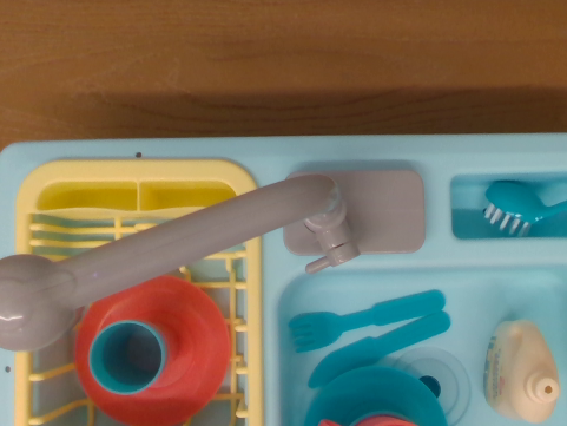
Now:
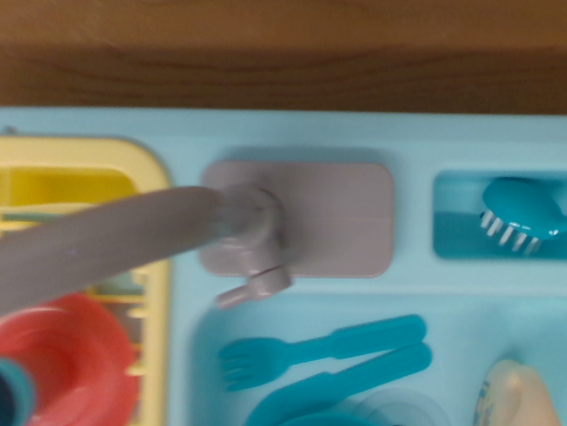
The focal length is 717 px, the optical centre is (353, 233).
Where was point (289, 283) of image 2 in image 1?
[358, 253]
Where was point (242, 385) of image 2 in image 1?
[306, 348]
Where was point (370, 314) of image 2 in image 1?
[401, 290]
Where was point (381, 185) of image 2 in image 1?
[415, 186]
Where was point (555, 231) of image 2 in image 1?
[540, 217]
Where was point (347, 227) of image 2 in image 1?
[392, 216]
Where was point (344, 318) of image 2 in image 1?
[382, 293]
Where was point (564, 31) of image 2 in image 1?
[536, 71]
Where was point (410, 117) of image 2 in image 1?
[432, 137]
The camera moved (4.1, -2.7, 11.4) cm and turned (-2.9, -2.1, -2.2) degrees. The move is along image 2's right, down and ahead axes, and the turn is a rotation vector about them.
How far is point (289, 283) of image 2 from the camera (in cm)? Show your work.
In image 1: (358, 253)
Lens distortion: small
Without the rotation = (358, 253) rotated by (2.9, 2.1, 2.2) degrees = (384, 217)
Shift in x = 384 - 289 = 95 px
Pixels from centre = 384 - 353 = 31 px
Depth = (focal length · move right - pixels from centre · move ahead) / shift = (717 · 4.1 - 31 · 11.4) / 95 = (2939.7 - 353.4) / 95 = 2586.3 / 95 = 27.2 cm
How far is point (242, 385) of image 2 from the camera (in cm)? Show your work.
In image 1: (306, 348)
Lens distortion: small
Without the rotation = (306, 348) rotated by (2.9, 2.1, 2.2) degrees = (329, 310)
Shift in x = 329 - 242 = 87 px
Pixels from centre = 329 - 353 = -24 px
Depth = (focal length · move right - pixels from centre · move ahead) / shift = (717 · 4.1 - (-24) · 11.4) / 87 = (2939.7 - (-273.6)) / 87 = 3213.3 / 87 = 36.9 cm
